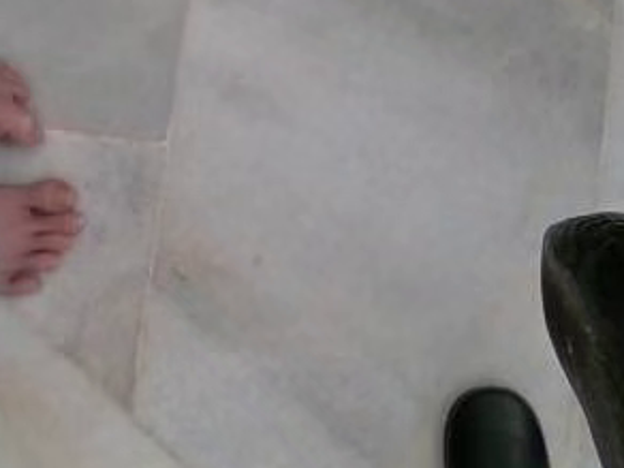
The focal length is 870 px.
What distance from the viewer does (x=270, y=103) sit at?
0.697m

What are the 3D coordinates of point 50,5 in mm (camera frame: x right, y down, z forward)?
(-226, -197, 717)

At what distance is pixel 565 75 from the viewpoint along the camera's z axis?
684 mm

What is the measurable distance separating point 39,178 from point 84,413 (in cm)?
19.8

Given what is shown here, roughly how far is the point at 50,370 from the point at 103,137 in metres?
0.197

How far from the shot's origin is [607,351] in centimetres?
9.1

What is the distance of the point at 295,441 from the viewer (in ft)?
2.237

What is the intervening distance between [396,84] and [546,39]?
0.119m

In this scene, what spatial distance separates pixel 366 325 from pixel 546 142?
196 millimetres

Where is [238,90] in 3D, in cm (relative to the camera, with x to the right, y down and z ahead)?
(-6.1, -11.7, 69.9)

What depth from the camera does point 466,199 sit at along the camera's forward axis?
0.682m

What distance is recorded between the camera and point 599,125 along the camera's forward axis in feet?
2.234

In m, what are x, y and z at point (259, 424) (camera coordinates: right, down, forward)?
(-0.043, 0.148, 0.684)

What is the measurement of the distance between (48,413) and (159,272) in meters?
0.148

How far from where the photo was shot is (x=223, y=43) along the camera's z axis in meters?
0.703

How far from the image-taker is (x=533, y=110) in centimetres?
68.4

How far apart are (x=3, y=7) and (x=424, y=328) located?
1.460 ft

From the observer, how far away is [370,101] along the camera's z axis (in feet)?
2.270
